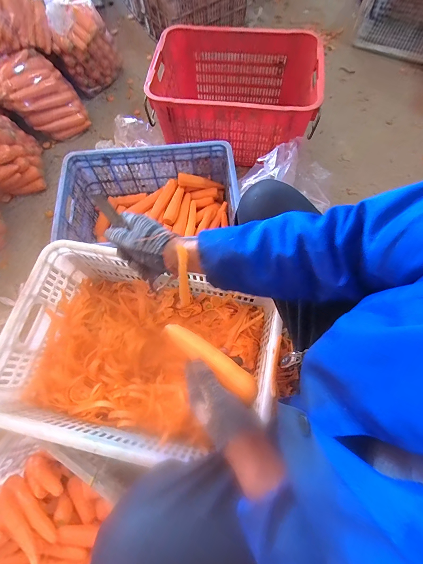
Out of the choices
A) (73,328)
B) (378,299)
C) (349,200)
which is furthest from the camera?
(349,200)

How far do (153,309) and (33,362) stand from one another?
0.342 meters

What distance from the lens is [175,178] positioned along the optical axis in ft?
3.180

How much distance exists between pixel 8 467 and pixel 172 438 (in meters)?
0.372

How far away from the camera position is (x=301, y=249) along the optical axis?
348mm

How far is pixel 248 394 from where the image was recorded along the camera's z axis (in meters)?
0.367

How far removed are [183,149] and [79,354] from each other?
0.694 m

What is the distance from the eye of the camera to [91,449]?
1.704ft

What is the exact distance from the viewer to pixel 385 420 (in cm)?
21.0

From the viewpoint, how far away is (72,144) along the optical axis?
1300 mm

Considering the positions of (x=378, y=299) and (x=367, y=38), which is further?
(x=367, y=38)

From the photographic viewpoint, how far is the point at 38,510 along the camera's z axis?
0.587 metres

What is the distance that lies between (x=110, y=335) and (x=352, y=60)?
1907 millimetres

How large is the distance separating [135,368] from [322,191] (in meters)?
0.916

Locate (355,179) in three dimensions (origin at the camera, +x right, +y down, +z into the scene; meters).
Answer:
(0.607, -0.430, 1.138)

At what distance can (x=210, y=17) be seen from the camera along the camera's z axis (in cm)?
152.7

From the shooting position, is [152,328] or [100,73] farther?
[100,73]

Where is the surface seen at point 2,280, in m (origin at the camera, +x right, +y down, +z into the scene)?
(-0.801, -0.005, 1.039)

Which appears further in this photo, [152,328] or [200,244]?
[152,328]

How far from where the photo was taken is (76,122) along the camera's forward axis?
1.247 meters

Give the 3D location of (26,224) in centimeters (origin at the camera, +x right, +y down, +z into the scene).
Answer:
(-76.7, -23.9, 112.1)

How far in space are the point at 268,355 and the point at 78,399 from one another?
0.479m

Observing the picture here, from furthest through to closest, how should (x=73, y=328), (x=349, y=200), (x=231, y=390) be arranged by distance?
1. (x=349, y=200)
2. (x=73, y=328)
3. (x=231, y=390)
